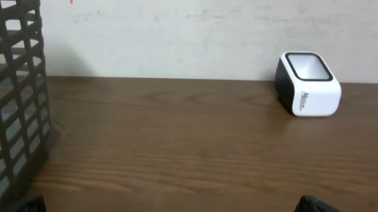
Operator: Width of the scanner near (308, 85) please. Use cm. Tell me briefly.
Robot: About 11.6 cm.
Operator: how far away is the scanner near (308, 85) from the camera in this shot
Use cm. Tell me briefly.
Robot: Roughly 43.6 cm.
